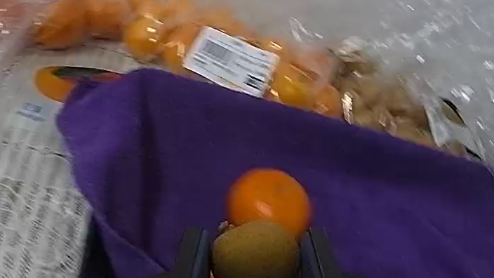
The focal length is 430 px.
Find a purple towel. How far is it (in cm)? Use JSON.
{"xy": [410, 217], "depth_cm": 26.3}
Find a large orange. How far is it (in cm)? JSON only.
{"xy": [270, 195], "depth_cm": 19.4}
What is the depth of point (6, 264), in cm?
14.9
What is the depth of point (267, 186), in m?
0.197
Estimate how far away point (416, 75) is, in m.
0.327
